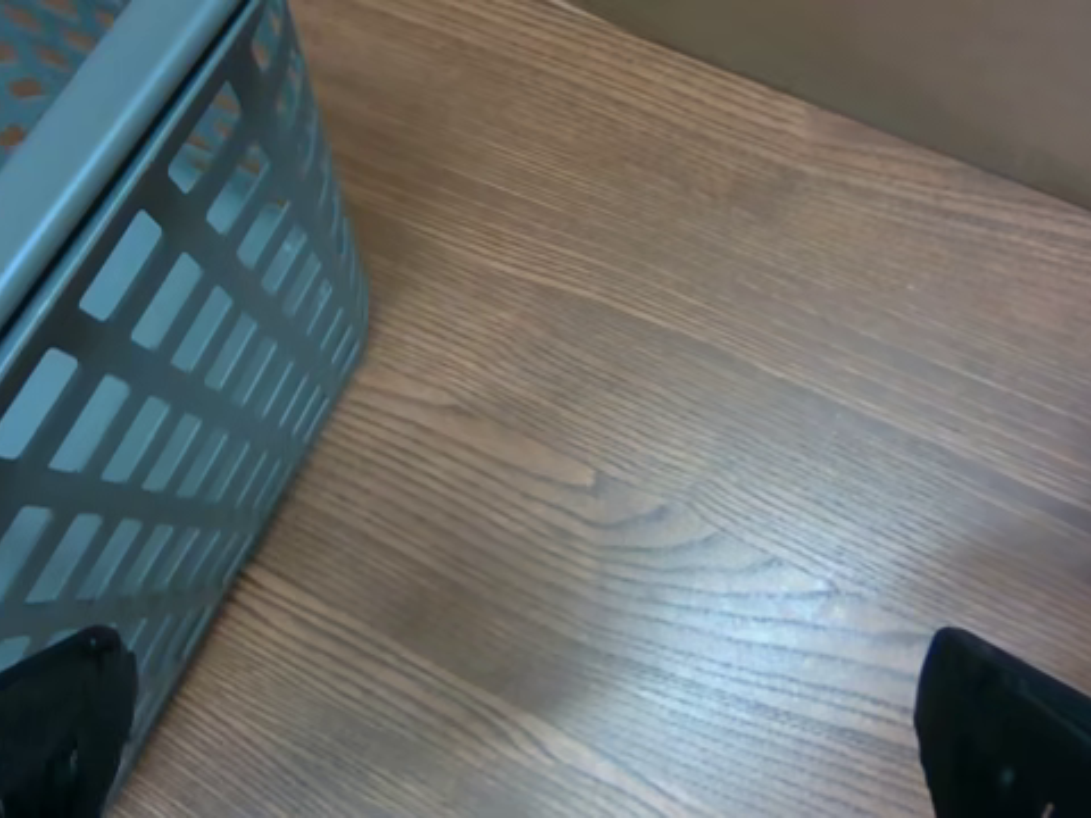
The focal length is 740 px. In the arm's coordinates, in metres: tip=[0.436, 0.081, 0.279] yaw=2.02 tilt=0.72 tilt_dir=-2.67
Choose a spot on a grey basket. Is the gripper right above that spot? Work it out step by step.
Grey basket: at (55, 419)
Spot straight below the gripper: (527, 628)
Gap right in the image ≈ -0.103 m
Gap up in the image ≈ 0.047 m
Image right, in the arm's axes = (cos(yaw), sin(yaw)) = (cos(2.02), sin(2.02)) = (-0.434, 0.901)
Image up, in the arm's axes = (-sin(yaw), cos(yaw)) = (-0.901, -0.434)
Move = gap right × image right + gap up × image up = -0.103 × (-0.434, 0.901) + 0.047 × (-0.901, -0.434) = (0.002, -0.113) m
Goal = tip + move = (0.436, 0.081) + (0.002, -0.113) = (0.438, -0.032) m
Length of the move = √(0.002² + (-0.113)²) = 0.113 m
Lined up (within 0.02 m)? 0.113 ≥ 0.02, so no
